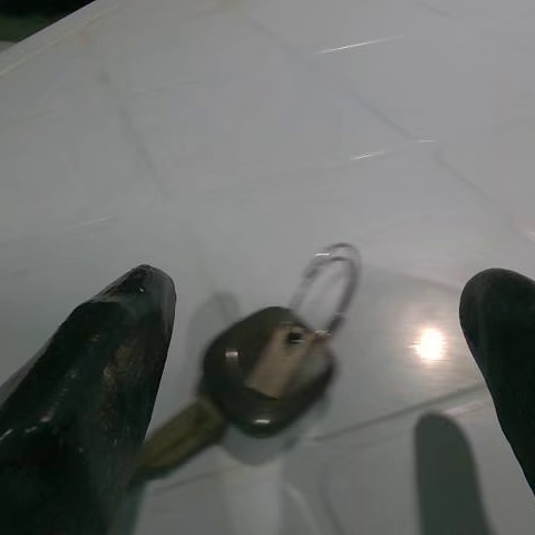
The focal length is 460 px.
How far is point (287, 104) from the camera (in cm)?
23.0
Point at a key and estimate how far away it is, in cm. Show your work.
Location: (270, 367)
Edge pixels: (140, 473), (352, 299)
Apparent size = sqrt((352 - 140)**2 + (473 - 299)**2) = 274 px
Physical size ~ 7.4 cm
Depth = focal length * physical size / apparent size = 460 * 7.4 / 274 = 12.4 cm
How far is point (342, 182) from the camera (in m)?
0.182
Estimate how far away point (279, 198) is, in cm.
17.7
